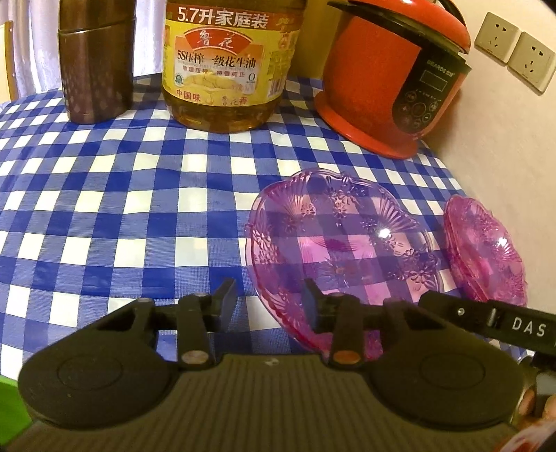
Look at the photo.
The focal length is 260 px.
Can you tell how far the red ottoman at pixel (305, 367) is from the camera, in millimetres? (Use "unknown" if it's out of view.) unknown
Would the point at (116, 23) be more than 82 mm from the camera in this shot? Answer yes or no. yes
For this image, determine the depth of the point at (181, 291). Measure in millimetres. 186 mm
